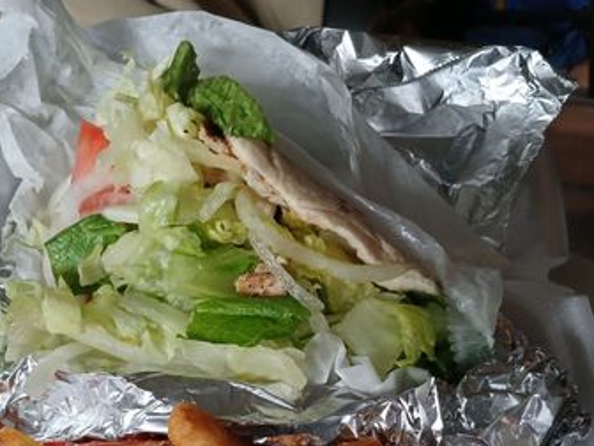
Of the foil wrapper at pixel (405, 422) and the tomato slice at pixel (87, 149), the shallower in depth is the foil wrapper.
